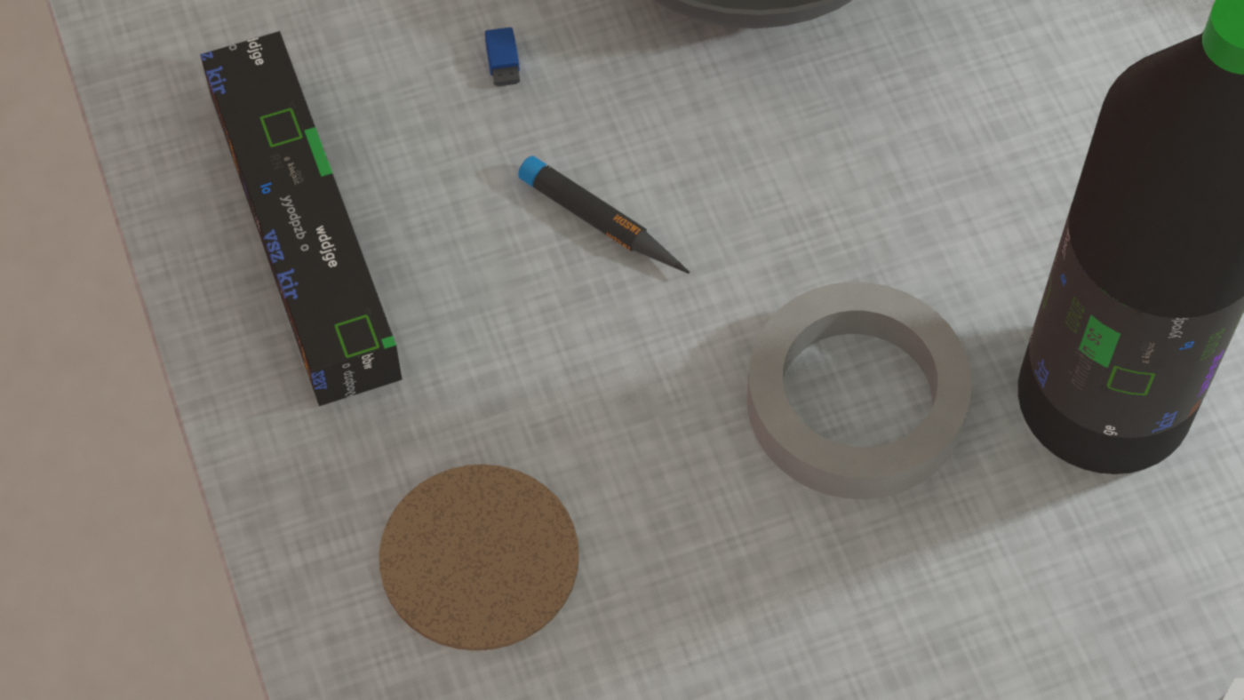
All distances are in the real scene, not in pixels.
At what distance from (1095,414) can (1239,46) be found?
257 mm

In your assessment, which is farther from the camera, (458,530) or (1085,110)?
(1085,110)

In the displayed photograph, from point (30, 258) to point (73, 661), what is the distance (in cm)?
41.5

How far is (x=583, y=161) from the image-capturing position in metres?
1.259

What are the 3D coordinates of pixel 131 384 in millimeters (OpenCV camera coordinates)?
(-451, 31, 2198)

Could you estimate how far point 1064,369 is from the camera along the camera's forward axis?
1115mm

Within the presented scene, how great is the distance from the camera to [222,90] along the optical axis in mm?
1235

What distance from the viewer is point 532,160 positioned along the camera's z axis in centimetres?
124.3

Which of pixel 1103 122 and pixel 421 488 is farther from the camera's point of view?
pixel 421 488

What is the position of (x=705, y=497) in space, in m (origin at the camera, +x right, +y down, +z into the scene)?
(0.040, 0.072, 1.165)

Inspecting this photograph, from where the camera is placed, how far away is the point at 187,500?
2.141 metres

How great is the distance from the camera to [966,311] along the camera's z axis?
3.989 feet

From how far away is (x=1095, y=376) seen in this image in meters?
1.098

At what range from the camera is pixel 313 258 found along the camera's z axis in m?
1.186

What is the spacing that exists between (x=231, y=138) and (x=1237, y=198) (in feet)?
1.700

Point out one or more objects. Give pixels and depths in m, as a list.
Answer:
- box [301, 219]: 1.197 m
- coaster [479, 557]: 1.145 m

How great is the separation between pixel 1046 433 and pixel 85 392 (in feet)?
4.072

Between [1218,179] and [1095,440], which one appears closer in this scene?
[1218,179]
